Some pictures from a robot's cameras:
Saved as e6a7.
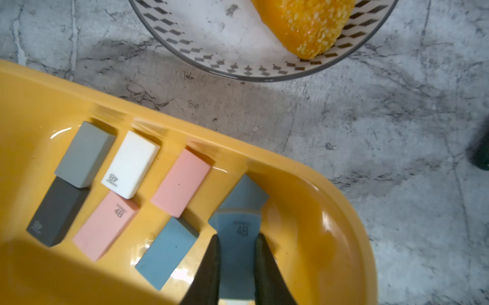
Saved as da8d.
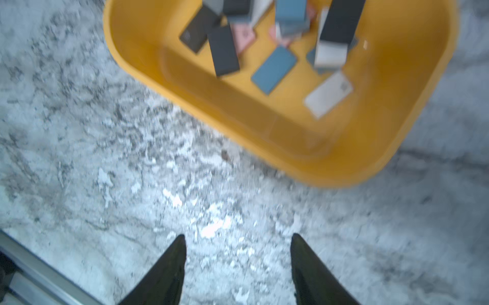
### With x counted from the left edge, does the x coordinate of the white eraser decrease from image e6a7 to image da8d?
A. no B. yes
A. no

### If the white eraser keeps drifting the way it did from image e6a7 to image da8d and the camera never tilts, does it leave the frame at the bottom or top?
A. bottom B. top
B. top

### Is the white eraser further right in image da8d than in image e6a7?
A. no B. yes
B. yes

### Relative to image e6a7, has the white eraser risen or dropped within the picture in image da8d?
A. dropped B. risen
B. risen

